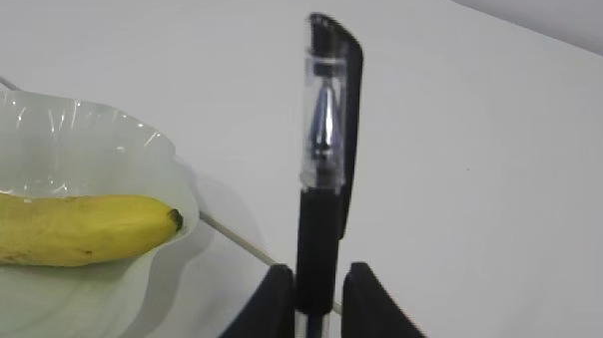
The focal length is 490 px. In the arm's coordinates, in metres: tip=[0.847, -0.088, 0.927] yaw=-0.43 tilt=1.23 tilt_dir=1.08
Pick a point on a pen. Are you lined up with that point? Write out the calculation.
Pen: at (324, 134)
Where the gripper would land if lowered vertically: (316, 277)
Offset right in the picture ≈ -0.004 m
Offset up in the picture ≈ 0.008 m
Picture right, in the arm's axes = (cos(yaw), sin(yaw)) = (cos(-0.43), sin(-0.43)) = (0.909, -0.417)
Picture up, in the arm's axes = (-sin(yaw), cos(yaw)) = (0.417, 0.909)
Move = offset right · picture right + offset up · picture up = -0.004 · (0.909, -0.417) + 0.008 · (0.417, 0.909) = (0.000, 0.009) m
Goal = tip + move = (0.847, -0.088) + (0.000, 0.009) = (0.847, -0.079) m
Length of the move = √(0.000² + 0.009²) = 0.009 m
Lined up (within 0.02 m)? 0.009 < 0.02, so yes
